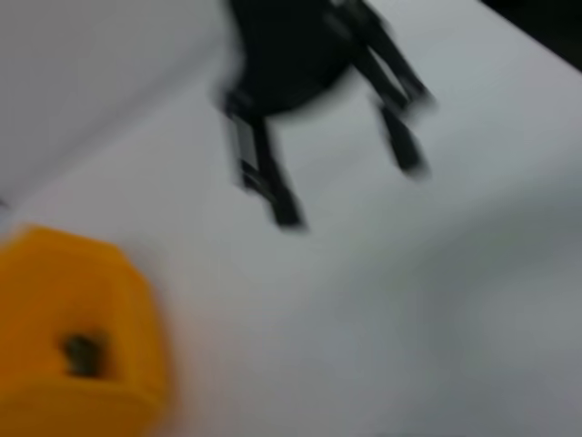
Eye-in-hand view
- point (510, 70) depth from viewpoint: 41.7 centimeters
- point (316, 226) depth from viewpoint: 41.9 centimeters
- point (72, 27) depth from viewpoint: 58.6 centimeters
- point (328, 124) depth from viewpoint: 47.5 centimeters
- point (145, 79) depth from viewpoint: 64.2 centimeters
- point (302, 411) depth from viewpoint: 34.3 centimeters
